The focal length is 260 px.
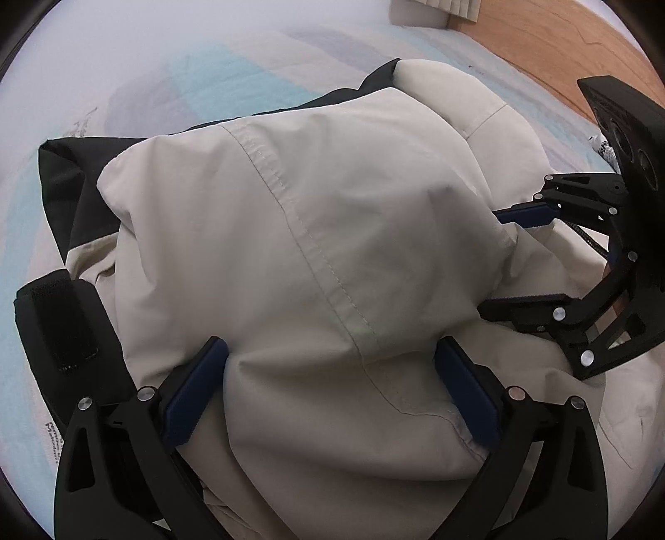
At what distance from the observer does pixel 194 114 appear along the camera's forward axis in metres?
0.25

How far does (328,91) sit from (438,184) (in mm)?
282

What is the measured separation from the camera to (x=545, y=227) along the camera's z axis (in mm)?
139

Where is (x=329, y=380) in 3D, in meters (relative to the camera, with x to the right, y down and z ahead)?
(-0.001, 0.043, 0.095)

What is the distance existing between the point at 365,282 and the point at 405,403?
55mm

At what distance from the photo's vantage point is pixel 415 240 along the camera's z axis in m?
0.10

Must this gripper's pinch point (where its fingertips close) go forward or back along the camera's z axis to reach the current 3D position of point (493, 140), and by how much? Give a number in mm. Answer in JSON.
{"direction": "forward", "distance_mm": 33}

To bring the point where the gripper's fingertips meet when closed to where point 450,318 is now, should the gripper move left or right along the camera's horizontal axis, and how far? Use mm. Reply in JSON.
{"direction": "right", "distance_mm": 57}

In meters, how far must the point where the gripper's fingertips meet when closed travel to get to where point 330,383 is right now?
0.04

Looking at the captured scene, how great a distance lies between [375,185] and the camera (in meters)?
0.10

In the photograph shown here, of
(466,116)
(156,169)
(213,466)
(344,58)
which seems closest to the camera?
(213,466)

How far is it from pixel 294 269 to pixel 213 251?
0.123 ft

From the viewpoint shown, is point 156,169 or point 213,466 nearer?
point 213,466

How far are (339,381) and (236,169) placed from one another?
103 millimetres

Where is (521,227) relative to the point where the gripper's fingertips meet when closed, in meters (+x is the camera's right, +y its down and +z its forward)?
(0.138, -0.068, 0.013)

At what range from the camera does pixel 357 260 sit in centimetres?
9.6

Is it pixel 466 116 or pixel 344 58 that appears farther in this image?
pixel 344 58

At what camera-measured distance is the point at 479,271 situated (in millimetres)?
116

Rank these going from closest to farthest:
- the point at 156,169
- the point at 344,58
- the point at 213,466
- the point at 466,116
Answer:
the point at 213,466, the point at 156,169, the point at 466,116, the point at 344,58

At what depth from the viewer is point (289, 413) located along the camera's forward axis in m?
0.08

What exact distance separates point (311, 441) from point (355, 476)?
2.9 cm

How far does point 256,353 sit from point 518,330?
13.6 cm

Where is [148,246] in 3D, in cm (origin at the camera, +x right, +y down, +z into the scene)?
(-8.2, -1.2, 9.3)

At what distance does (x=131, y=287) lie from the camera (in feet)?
0.30

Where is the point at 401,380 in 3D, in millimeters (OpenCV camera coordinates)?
(31, 47, 101)

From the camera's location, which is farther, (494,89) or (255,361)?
(494,89)

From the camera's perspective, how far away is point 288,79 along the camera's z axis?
29.7 centimetres
